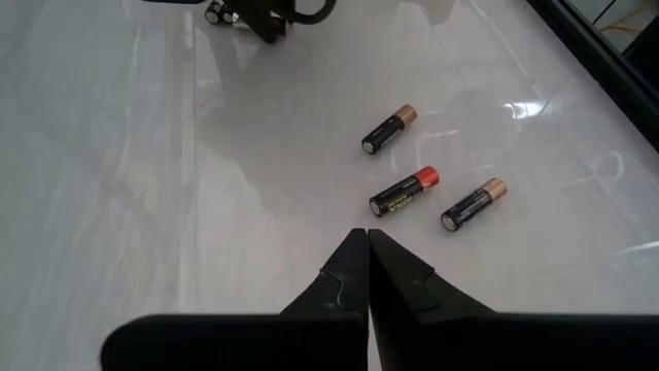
Query: what depth is the surface at 403,264 at
[m]
Result: 0.078 m
Query: Tell me how far into the scene the surface at 258,117 sits, measured from the camera. [m]
Result: 0.256 m
Query: what depth is the surface at 42,209 at
[m]
Result: 0.208 m
Query: Give me the range from the camera to the surface at 383,150. [m]
Result: 0.244 m
Query: How far does the surface at 614,283 lie from the point of view of this shot (m)?
Result: 0.199 m
